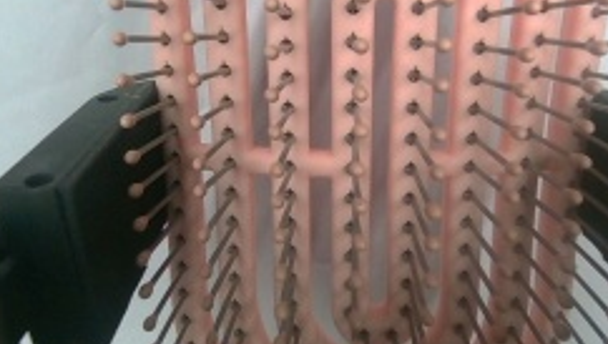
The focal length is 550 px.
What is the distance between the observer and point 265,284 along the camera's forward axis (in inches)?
5.11

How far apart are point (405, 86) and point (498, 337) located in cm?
5.6

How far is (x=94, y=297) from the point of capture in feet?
0.268

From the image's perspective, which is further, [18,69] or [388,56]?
[18,69]

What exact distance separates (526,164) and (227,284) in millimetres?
66

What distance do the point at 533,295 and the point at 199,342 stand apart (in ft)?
0.223

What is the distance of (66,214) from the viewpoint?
75 mm

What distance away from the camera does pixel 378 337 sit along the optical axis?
0.121 metres

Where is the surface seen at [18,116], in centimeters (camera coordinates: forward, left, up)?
(16.3, 8.2, 1.6)

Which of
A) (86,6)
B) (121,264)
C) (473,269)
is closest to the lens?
(121,264)

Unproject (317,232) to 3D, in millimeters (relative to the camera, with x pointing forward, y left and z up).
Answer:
(117, -3, -13)

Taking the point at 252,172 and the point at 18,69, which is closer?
the point at 252,172

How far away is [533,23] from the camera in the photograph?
0.094 meters

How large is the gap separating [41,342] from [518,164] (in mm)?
84

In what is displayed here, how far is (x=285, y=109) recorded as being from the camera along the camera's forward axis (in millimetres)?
104

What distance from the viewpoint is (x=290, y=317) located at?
0.390ft

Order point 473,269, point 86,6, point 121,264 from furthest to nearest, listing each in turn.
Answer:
point 86,6 > point 473,269 > point 121,264

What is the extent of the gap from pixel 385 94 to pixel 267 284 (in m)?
0.054

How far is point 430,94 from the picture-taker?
101 millimetres

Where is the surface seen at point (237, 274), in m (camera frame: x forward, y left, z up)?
(0.117, 0.014, -0.022)

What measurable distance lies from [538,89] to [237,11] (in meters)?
0.057

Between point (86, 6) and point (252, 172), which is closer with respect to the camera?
point (252, 172)

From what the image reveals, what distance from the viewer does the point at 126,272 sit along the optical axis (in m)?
0.091
